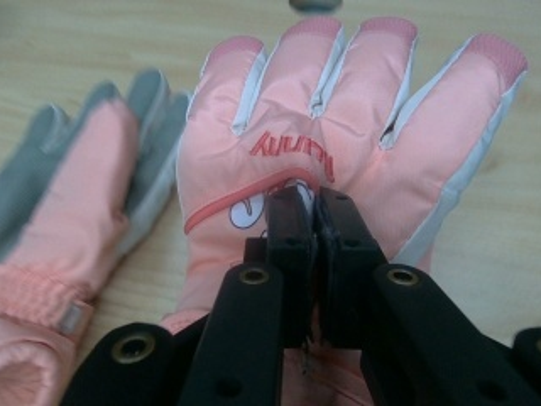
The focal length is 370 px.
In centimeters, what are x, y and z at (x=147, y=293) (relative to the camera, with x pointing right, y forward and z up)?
(-6.6, 19.6, -4.9)

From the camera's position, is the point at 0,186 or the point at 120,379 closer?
the point at 120,379

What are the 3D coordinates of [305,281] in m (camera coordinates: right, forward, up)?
(0.008, 0.081, -0.017)

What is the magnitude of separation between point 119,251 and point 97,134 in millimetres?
61

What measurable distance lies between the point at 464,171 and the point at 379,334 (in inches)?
2.78

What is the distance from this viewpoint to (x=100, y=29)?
325 mm

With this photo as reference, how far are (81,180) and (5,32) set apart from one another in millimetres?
253

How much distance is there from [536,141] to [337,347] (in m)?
0.235

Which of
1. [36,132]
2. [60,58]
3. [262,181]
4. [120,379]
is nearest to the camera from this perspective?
[120,379]

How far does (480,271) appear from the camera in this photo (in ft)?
0.639

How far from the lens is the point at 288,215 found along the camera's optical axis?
0.301ft

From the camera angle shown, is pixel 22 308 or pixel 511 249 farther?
pixel 511 249

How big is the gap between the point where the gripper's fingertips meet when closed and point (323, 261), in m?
0.028

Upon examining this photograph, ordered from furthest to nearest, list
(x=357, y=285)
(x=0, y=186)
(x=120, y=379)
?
1. (x=0, y=186)
2. (x=357, y=285)
3. (x=120, y=379)

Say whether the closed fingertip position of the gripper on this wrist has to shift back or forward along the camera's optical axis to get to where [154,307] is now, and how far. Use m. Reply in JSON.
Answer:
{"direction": "forward", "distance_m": 0.080}

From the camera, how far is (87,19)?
33.4 cm

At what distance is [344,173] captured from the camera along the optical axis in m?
0.124

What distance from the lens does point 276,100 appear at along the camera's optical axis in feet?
0.448

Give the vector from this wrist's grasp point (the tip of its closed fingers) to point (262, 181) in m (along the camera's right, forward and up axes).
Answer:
(-0.011, 0.005, 0.015)

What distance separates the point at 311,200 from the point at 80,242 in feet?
0.385

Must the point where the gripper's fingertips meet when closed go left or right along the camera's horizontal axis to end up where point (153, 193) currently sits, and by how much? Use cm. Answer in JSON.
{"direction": "left", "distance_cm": 7.4}

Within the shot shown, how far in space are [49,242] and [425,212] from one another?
162mm

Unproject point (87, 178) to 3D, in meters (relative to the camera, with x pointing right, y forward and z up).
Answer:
(-0.089, 0.177, 0.012)

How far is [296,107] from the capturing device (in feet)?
0.441

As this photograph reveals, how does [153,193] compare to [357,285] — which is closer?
[357,285]

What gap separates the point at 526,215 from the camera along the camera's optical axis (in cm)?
21.1

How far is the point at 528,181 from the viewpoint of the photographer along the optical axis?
223 millimetres
